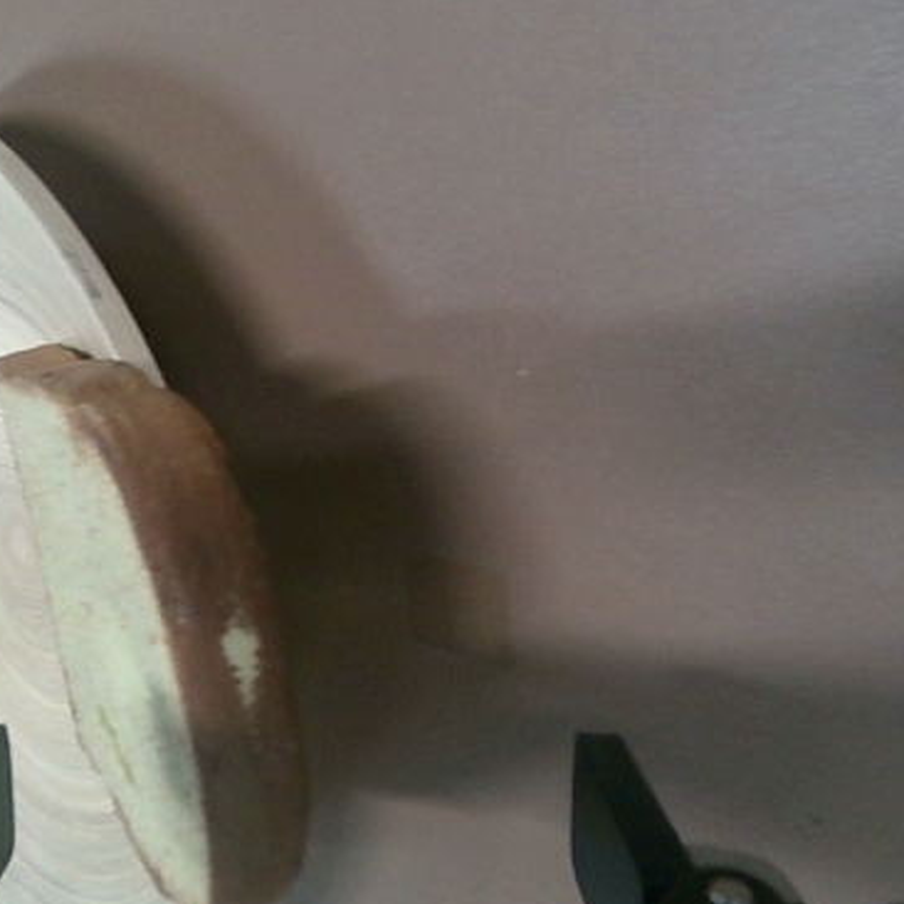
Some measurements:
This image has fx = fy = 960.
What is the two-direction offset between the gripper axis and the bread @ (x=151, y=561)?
Left: 2.6 cm; up: 3.3 cm.
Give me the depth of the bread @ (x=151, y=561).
~16.8 cm.
